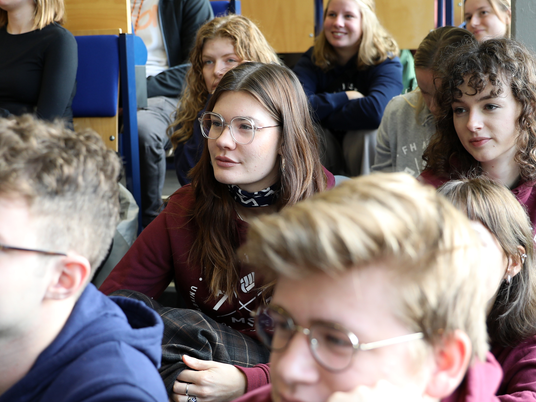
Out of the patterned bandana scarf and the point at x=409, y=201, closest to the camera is the point at x=409, y=201.
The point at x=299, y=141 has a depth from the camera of two hundred thirty centimetres.
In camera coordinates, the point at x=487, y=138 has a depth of two hundred twenty-six centimetres.
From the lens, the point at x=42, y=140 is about one hundred fifty-five centimetres away.
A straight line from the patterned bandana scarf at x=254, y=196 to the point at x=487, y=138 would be fifty centimetres long.
